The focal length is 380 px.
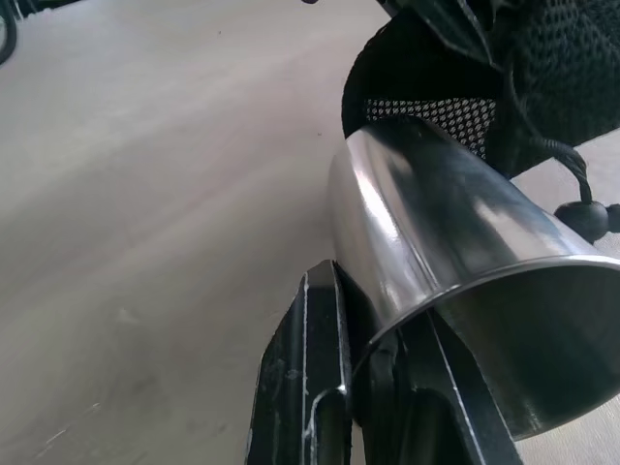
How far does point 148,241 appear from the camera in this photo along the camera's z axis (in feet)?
0.530

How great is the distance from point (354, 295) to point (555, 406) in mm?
50

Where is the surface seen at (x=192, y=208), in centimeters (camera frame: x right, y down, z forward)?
(-5.1, -1.0, 17.1)

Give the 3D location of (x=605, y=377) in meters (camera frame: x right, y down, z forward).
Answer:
(0.059, 0.029, 0.075)

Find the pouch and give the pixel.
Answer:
(436,58)

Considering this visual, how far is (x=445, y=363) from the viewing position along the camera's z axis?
62 mm

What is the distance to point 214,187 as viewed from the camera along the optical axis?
0.178 meters

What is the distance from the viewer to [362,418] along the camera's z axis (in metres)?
0.065

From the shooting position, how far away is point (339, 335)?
0.207ft

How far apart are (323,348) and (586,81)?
0.115 meters

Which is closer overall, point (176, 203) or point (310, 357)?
point (310, 357)

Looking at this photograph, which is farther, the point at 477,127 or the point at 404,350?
the point at 477,127

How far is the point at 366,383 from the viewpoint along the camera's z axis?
0.064 meters

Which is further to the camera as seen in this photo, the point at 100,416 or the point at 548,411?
the point at 100,416

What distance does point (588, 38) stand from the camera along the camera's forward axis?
108mm

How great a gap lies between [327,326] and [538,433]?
55 millimetres

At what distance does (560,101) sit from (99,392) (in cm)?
16.5

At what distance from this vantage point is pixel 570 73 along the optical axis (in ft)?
0.365
